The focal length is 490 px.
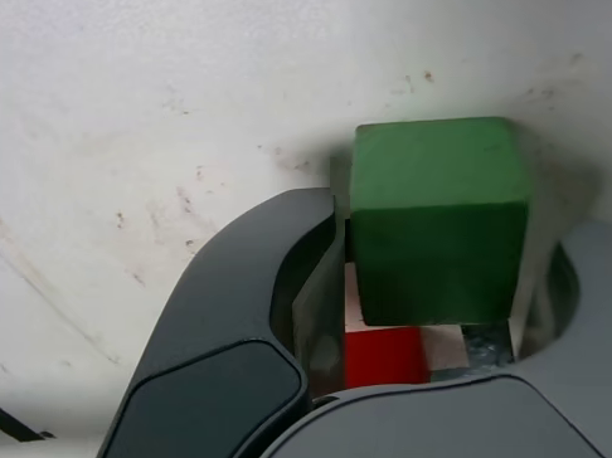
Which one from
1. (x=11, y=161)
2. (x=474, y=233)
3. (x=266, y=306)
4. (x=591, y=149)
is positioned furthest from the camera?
(x=11, y=161)

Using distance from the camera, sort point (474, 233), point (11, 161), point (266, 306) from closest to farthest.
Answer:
point (266, 306) < point (474, 233) < point (11, 161)

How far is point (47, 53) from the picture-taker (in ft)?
0.42

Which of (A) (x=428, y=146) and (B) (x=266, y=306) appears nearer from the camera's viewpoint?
(B) (x=266, y=306)

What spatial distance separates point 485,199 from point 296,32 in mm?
59

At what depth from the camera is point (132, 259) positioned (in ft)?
0.56

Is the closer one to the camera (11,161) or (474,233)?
(474,233)

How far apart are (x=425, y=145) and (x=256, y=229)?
0.149ft

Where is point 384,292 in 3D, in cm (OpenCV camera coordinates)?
(1.8, 1.5, 11.3)

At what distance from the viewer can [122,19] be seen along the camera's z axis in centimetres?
12.0

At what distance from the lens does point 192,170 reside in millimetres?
146

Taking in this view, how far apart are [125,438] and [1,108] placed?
11.5 cm

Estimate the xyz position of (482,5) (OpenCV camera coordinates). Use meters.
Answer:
(0.039, -0.048, 0.107)

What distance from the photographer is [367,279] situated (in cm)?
11.2

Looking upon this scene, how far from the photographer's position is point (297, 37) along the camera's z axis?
0.389 feet

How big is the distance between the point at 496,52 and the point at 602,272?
0.196 ft

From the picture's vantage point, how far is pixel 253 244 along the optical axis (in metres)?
0.10

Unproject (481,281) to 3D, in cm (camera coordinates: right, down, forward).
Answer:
(3.9, 1.2, 10.8)

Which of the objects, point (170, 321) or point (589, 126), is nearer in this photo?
point (170, 321)

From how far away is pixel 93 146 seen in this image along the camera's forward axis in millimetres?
143

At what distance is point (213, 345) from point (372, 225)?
4.4 centimetres

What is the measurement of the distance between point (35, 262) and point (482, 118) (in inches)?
6.19

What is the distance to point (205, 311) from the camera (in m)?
0.08
